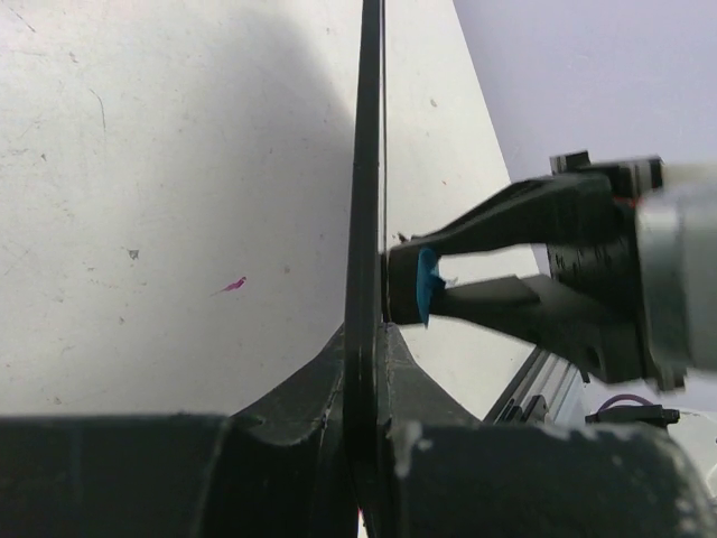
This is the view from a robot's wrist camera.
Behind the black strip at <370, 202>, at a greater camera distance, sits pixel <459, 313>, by 11.1 centimeters.
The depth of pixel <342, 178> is 36.9 centimeters.
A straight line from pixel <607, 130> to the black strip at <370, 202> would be 64.1 centimeters long.
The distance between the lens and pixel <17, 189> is 19.8 centimeters.
